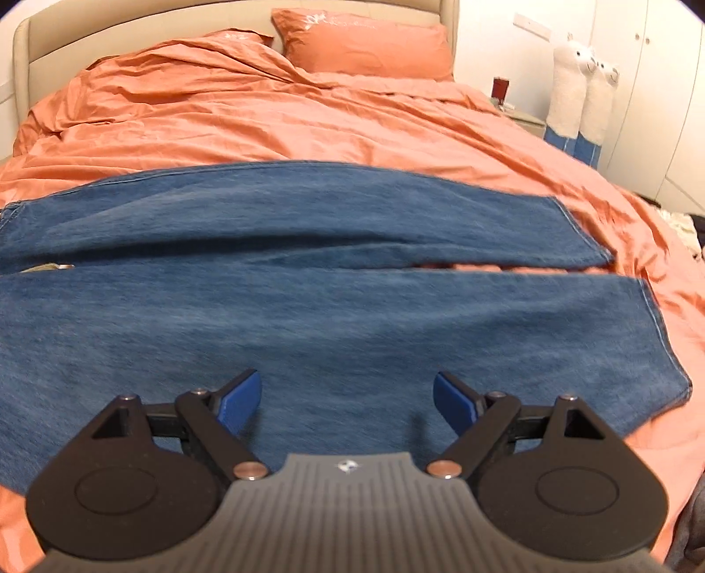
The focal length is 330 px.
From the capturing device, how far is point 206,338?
0.642 feet

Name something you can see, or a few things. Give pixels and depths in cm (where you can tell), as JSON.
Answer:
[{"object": "orange bed", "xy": [264, 115]}, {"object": "blue denim pants", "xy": [308, 318], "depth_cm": 21.1}]

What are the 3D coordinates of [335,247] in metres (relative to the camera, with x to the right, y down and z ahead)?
(-0.011, -0.043, 0.285)

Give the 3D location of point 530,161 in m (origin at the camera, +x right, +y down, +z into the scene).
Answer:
(0.321, -0.239, 0.475)

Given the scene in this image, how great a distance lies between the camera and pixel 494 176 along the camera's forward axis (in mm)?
432

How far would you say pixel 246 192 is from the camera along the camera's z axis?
1.112 feet

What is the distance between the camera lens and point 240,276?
0.24m

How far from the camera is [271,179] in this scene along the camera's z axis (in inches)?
14.28

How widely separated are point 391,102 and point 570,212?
48.1 centimetres

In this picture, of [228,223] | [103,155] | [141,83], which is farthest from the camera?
[141,83]

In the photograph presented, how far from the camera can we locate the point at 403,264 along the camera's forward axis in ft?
0.89

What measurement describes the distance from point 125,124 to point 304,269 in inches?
27.57

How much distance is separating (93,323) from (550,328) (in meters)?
0.35

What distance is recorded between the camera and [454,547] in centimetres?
3.6

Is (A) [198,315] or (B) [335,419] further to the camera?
(A) [198,315]

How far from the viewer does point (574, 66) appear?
0.99 meters

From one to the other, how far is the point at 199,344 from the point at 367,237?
6.98 inches

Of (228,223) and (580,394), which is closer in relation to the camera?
(580,394)
